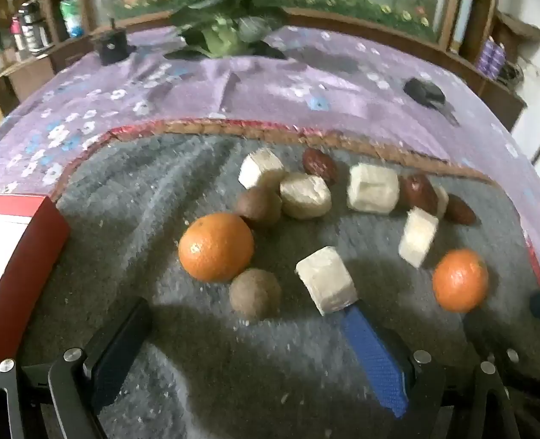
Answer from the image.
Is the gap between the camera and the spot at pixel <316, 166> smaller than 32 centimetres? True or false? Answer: true
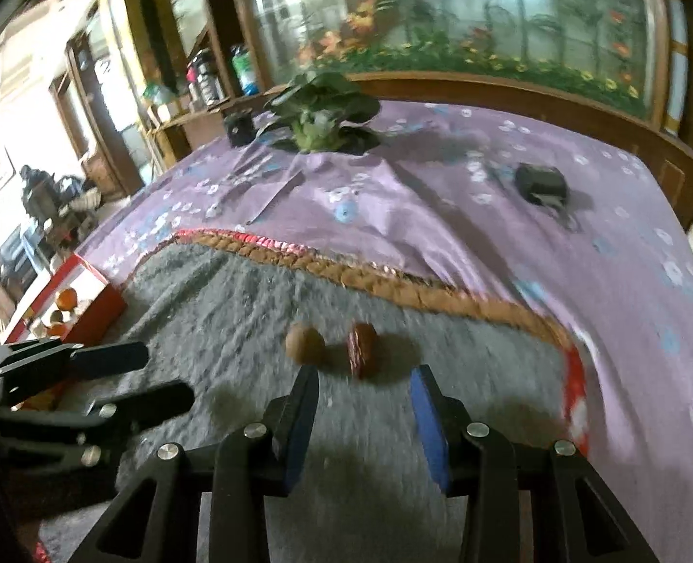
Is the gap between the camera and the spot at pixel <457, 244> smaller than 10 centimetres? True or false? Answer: false
